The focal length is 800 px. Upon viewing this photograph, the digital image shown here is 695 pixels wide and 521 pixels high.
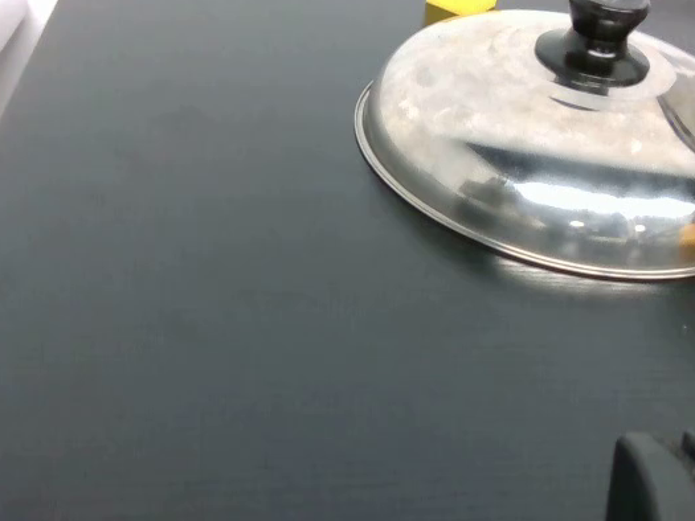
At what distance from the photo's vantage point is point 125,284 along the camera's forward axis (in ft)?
0.93

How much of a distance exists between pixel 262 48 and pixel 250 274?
7.52 inches

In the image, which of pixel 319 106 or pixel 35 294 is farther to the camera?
pixel 319 106

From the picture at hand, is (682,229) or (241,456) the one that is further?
(682,229)

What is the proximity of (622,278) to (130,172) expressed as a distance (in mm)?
207

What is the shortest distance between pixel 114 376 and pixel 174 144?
0.449 feet

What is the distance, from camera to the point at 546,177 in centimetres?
33.4

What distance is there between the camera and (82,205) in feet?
1.03

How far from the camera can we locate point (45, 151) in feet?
1.10

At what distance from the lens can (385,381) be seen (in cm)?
26.7

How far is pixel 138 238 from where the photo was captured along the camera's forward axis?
0.998ft

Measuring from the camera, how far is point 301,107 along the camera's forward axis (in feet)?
1.32

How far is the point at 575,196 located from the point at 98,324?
0.19m

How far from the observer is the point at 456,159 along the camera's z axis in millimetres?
348

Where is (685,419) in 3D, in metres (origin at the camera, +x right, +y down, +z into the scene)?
(0.117, 0.055, 0.276)

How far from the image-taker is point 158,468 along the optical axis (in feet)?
0.75

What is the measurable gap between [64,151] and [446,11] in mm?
296

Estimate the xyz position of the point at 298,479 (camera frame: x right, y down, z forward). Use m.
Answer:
(-0.014, 0.064, 0.232)

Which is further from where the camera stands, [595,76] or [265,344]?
[595,76]

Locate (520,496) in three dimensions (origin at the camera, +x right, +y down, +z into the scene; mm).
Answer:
(52, 71, 239)

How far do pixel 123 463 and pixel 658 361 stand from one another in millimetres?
193
